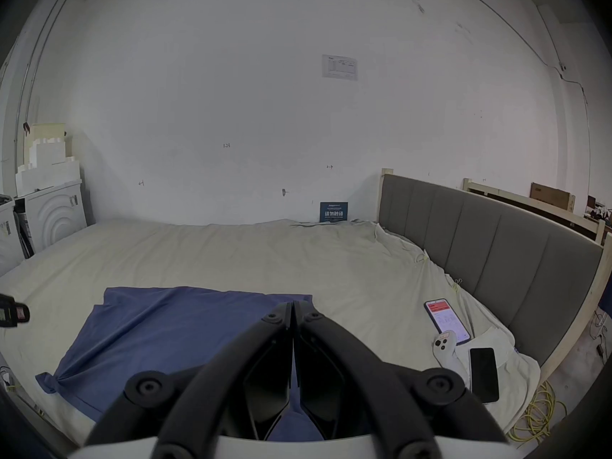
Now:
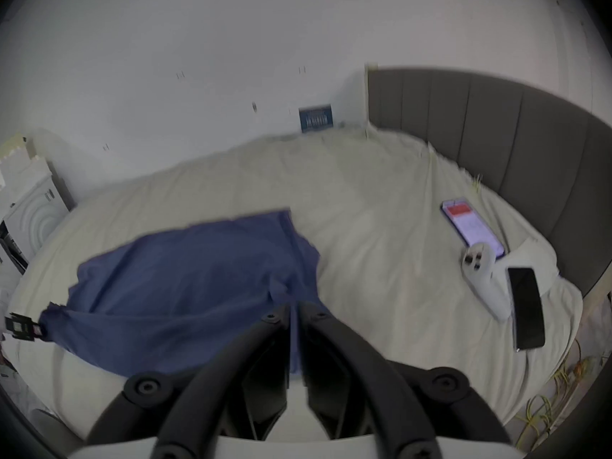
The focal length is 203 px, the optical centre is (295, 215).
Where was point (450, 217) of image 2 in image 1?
[430, 313]
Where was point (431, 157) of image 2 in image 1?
[424, 263]
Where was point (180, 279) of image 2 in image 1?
[221, 333]
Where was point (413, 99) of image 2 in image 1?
[417, 211]
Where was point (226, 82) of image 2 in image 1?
[264, 164]
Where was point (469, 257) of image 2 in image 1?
[438, 341]
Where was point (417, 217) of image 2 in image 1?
[405, 311]
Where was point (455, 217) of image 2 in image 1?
[434, 313]
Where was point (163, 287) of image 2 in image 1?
[203, 335]
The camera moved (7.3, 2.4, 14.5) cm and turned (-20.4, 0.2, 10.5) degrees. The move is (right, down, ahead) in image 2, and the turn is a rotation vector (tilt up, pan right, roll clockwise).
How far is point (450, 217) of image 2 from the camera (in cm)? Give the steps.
In image 1: (430, 313)
Lens distortion: too large to triangulate
Estimated depth ≈ 33.1 cm
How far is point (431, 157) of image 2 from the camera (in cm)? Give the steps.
In image 1: (424, 263)
Lens distortion: too large to triangulate
Estimated depth ≈ 49.1 cm
